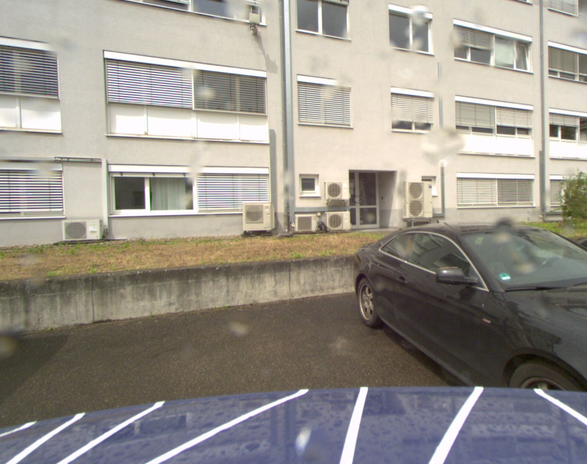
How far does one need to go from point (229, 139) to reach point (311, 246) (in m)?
4.49

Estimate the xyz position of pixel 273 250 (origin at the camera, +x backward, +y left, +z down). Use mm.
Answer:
(-8517, 392, 426)

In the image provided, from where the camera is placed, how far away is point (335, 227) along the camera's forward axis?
1111cm

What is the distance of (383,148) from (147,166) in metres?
7.38

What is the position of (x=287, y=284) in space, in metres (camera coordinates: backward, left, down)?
(-5.82, 0.03, 0.86)

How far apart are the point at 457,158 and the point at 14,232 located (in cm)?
1365

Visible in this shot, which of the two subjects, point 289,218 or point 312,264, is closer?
point 312,264

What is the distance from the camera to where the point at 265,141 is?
11191 mm

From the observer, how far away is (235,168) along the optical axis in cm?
1093

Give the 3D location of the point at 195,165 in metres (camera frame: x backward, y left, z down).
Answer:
(-10.73, 2.71, -1.96)

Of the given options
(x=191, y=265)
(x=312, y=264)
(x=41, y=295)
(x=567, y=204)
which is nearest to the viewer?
(x=41, y=295)

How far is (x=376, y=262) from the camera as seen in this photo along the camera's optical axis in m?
4.13

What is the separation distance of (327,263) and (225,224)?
5407 mm

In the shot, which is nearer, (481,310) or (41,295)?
(481,310)

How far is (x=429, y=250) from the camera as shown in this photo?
10.5ft

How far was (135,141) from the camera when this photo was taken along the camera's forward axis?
10425mm

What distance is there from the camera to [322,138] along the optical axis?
1132 centimetres

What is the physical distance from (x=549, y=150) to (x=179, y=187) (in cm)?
1504

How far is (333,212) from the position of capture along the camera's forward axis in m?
11.4

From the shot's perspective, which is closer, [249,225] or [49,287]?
[49,287]

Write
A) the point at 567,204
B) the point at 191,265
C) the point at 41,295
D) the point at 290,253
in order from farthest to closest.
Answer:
1. the point at 567,204
2. the point at 290,253
3. the point at 191,265
4. the point at 41,295

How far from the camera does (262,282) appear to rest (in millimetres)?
5751

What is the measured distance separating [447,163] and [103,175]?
1111 centimetres
